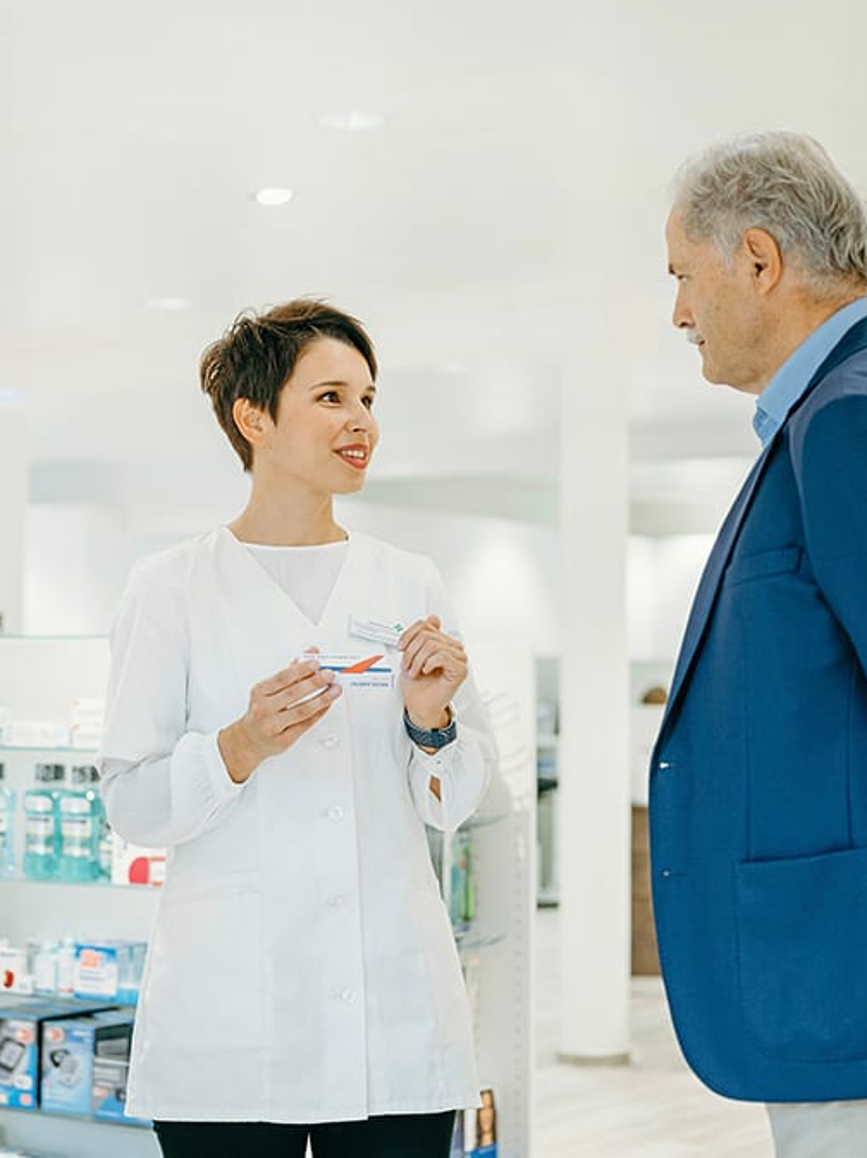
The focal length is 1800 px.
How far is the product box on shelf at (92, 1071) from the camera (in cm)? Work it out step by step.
Edges: (110, 1008), (110, 1120)
Real size ~ 26.9 cm
Apparent size = 1120 - 1008 = 112 px
Distance from the camera = focal length * real size / apparent size = 1800 * 26.9 / 112 = 432.3 cm
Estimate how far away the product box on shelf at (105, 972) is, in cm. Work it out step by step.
Edges: (74, 972), (143, 972)
Real size ~ 16.9 cm
Apparent size = 143 - 74 = 69 px
Distance from the camera = focal length * real size / apparent size = 1800 * 16.9 / 69 = 440.9 cm
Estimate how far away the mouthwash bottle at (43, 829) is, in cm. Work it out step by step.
Edges: (45, 763), (39, 880)
Real size ~ 29.4 cm
Apparent size = sqrt((45 - 39)**2 + (880 - 763)**2) = 117 px
Distance from the camera = focal length * real size / apparent size = 1800 * 29.4 / 117 = 452.3 cm
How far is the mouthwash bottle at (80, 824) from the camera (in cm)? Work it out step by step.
Edges: (83, 765), (83, 883)
Real size ~ 29.0 cm
Apparent size = 883 - 765 = 118 px
Distance from the camera = focal length * real size / apparent size = 1800 * 29.0 / 118 = 442.4 cm
